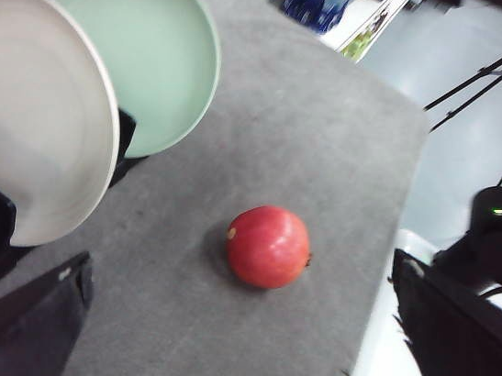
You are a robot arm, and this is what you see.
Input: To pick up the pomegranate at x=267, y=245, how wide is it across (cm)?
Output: Maybe 8.3 centimeters.
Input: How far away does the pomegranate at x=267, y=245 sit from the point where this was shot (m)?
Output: About 0.387 meters.
